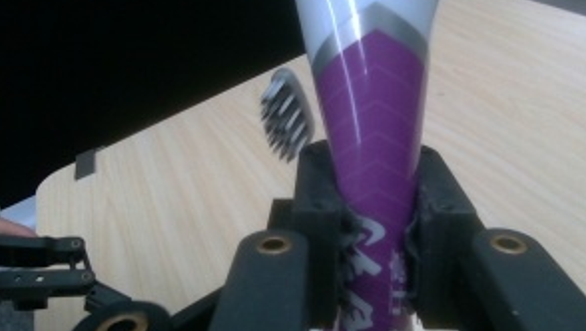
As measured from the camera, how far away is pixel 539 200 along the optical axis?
0.987ft

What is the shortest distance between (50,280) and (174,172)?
0.603 ft

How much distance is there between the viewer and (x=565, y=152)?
327 millimetres

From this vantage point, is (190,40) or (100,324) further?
(190,40)

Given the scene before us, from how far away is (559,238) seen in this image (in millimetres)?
276

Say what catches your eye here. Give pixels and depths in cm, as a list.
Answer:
- toothpaste tube (377,106): 7.6 cm

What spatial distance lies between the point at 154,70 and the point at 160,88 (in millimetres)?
32

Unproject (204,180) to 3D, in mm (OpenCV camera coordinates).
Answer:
(-82, 13, 412)

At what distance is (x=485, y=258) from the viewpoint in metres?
0.07

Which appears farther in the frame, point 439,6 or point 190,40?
point 190,40

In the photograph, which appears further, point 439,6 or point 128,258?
point 439,6

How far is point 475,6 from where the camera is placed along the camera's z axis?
52.6 cm

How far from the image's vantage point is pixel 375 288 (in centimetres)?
8.2

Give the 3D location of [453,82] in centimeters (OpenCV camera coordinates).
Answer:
(16.3, -8.4, 42.6)

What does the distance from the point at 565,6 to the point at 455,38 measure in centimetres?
164.5

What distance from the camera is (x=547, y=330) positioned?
51 millimetres

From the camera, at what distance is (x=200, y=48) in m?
0.71

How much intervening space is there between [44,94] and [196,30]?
0.24 m
